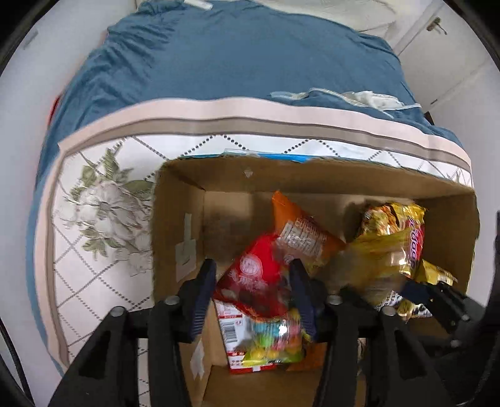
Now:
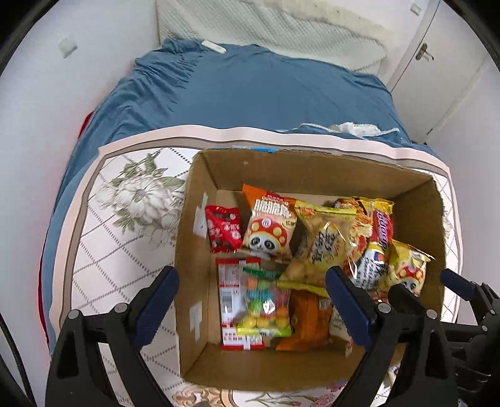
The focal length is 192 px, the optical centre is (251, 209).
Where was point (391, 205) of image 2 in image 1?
[423, 212]
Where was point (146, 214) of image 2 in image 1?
[116, 235]
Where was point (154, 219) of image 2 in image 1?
[126, 240]
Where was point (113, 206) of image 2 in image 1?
[78, 224]
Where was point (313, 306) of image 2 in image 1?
hidden
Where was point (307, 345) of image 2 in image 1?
[318, 365]
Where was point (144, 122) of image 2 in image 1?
[117, 94]
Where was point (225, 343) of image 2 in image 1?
[232, 367]
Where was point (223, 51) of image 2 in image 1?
[209, 7]
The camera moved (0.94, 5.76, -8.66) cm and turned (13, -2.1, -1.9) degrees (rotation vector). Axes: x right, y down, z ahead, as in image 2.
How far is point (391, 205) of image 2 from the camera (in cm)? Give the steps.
Match in image 1: (423, 212)
Lens distortion: too large to triangulate
Depth by eye ≈ 25.9 cm
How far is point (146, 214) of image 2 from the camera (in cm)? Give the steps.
Match in image 1: (116, 235)
Lens distortion: too large to triangulate
Depth by eye ≈ 25.7 cm
